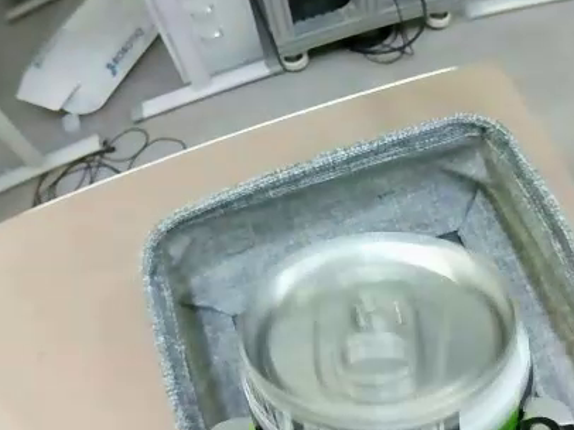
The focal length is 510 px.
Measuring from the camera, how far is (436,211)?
327mm

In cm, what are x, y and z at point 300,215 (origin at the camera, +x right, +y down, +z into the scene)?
(0.8, 0.0, 30.6)

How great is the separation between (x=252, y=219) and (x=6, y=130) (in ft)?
4.589

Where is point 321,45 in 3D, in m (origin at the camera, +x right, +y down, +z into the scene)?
(0.111, -0.551, 1.609)

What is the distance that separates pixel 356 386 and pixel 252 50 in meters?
1.650

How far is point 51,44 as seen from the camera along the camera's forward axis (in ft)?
6.018

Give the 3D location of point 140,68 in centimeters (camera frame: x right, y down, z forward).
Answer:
(-51.8, -52.1, 172.4)

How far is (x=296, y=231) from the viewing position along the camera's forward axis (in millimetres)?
313

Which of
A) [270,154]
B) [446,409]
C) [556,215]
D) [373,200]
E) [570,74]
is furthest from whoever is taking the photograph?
[570,74]

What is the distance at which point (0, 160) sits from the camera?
1.630 meters

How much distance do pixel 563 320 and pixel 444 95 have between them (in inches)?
8.10

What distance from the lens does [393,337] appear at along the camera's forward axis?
0.333ft

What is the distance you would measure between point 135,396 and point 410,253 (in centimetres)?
27.0

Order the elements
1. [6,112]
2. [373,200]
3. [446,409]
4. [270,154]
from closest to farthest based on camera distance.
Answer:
[446,409] < [373,200] < [270,154] < [6,112]

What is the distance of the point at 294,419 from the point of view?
89 millimetres

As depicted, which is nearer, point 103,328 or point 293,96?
point 103,328

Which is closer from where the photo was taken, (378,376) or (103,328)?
(378,376)

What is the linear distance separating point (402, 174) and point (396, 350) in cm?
21.9

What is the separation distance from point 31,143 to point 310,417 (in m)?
1.820

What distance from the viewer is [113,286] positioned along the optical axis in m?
0.362

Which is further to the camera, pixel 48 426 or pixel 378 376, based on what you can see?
pixel 48 426

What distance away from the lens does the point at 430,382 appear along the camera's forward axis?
93 millimetres

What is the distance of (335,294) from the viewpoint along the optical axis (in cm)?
11.1
